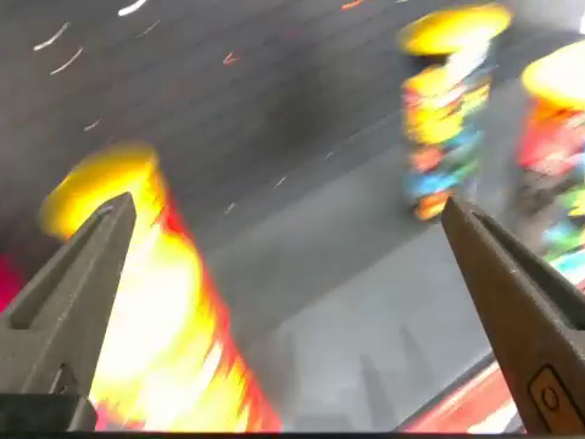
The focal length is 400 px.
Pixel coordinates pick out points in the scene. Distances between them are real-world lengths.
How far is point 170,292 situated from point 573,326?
0.463 ft

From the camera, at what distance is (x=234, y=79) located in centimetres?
41.7

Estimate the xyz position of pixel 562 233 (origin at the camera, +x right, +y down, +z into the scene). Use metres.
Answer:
(0.206, 0.011, 0.319)

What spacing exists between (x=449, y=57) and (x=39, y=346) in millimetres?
375

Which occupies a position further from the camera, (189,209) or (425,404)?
(189,209)

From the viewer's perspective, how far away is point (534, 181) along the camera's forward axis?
31.3cm

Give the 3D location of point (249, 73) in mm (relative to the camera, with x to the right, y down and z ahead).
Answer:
(-47, -155, 422)

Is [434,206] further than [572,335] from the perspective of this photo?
Yes

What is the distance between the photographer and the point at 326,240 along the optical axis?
467 millimetres

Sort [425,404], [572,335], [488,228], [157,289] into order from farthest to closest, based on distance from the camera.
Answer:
[425,404]
[157,289]
[488,228]
[572,335]

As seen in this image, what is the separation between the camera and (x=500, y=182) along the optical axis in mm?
482

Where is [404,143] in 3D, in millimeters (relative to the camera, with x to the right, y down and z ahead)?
(157, -108, 579)

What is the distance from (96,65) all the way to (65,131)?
7.0cm

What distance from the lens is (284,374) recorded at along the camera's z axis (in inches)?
13.75

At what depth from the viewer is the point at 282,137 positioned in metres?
0.479

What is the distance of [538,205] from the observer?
320 millimetres

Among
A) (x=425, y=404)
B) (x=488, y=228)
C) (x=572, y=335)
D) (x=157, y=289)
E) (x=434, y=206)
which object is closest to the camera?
(x=572, y=335)

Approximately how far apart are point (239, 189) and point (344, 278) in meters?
0.169

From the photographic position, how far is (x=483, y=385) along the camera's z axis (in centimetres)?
31.6

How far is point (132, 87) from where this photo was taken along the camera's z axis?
37.3 cm

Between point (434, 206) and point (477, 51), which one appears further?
point (434, 206)

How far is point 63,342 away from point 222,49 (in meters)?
0.377

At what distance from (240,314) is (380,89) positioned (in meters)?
0.331
